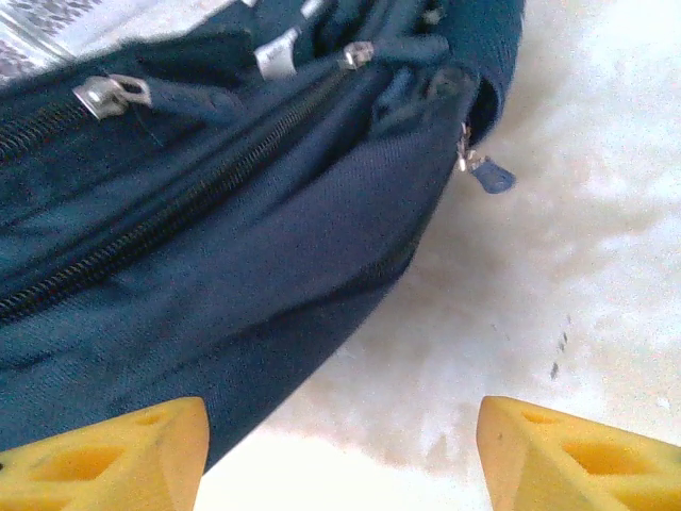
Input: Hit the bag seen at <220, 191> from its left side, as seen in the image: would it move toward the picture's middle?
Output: yes
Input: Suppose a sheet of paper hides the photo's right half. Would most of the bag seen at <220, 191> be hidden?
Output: no
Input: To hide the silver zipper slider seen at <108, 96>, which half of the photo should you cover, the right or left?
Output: left
